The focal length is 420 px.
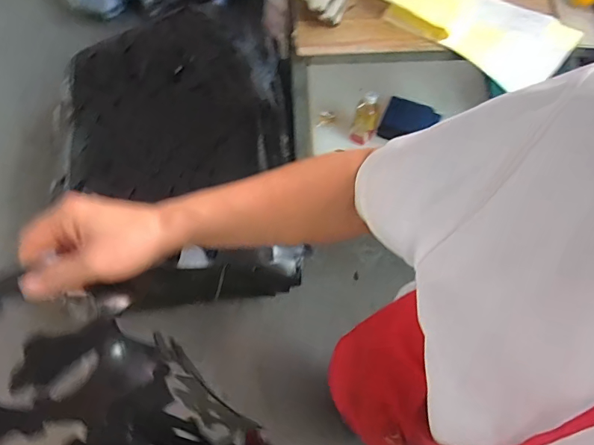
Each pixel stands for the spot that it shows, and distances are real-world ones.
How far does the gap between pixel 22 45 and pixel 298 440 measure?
1922 mm

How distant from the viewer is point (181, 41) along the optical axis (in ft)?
4.248

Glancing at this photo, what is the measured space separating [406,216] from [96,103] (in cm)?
129.4

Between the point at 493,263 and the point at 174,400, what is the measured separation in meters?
0.427

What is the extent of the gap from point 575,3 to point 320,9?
565 mm

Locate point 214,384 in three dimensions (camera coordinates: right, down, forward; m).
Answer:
(-0.231, 0.454, 1.168)

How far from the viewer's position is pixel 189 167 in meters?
1.102

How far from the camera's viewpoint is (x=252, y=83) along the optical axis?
50.47 inches

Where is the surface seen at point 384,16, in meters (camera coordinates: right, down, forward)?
(0.191, -0.450, 0.913)

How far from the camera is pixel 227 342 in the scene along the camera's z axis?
4.019ft

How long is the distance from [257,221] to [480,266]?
0.198m

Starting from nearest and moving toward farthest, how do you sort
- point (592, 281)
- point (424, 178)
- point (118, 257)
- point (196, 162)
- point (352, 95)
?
1. point (592, 281)
2. point (424, 178)
3. point (118, 257)
4. point (196, 162)
5. point (352, 95)

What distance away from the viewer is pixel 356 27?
91.5 cm

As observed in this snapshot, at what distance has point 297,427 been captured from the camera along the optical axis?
117.3 centimetres

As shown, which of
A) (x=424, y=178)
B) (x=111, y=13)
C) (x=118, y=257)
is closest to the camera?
(x=424, y=178)

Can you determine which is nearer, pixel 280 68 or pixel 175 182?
pixel 175 182

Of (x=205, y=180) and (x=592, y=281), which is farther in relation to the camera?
(x=205, y=180)

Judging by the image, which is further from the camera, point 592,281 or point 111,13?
point 111,13

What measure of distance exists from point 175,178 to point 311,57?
0.476 meters

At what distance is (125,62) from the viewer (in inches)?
47.57

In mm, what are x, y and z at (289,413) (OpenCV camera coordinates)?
(-21, 540, 1182)

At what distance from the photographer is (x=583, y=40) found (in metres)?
0.874

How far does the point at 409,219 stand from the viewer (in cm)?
27.4
